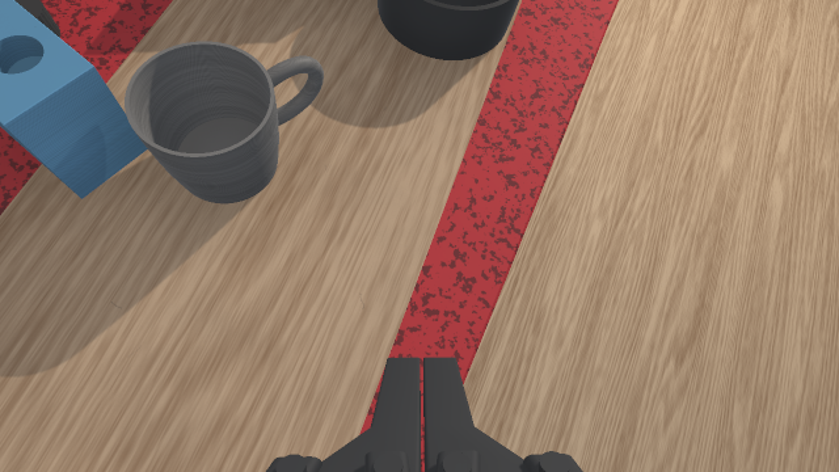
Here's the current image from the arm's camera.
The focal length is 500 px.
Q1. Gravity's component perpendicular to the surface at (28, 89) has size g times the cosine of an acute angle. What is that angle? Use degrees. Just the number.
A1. 0

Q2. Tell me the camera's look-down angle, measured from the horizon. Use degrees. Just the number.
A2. 66

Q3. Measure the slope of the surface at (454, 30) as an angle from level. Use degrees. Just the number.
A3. 89

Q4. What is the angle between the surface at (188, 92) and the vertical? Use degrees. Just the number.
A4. 6

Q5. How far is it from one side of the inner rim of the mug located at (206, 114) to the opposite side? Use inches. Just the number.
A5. 3

